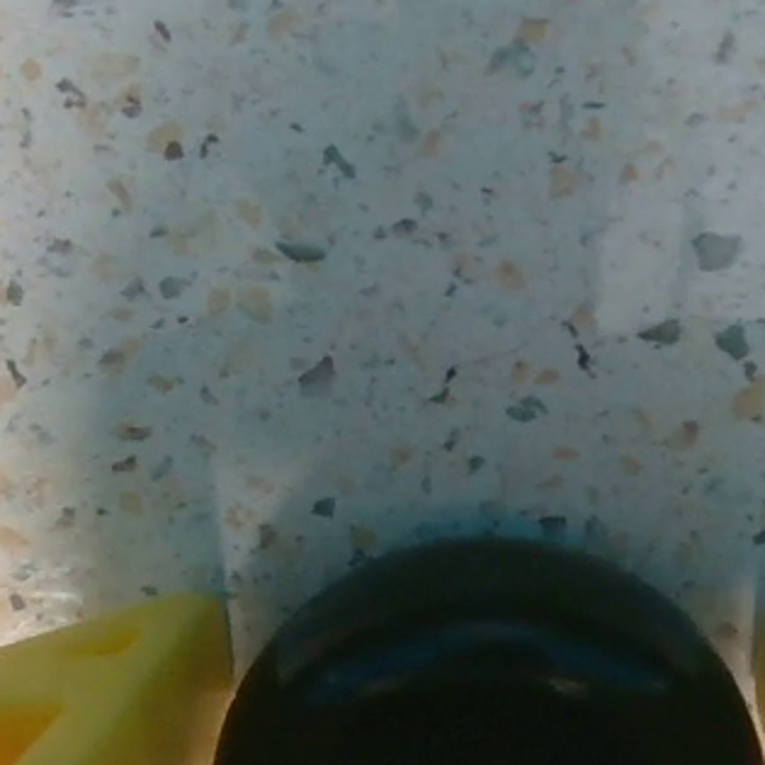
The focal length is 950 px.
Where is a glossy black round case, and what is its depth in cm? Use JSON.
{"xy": [489, 703], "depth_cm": 7.5}
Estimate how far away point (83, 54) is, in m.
0.08
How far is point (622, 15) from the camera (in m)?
0.08
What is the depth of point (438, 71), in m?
0.08
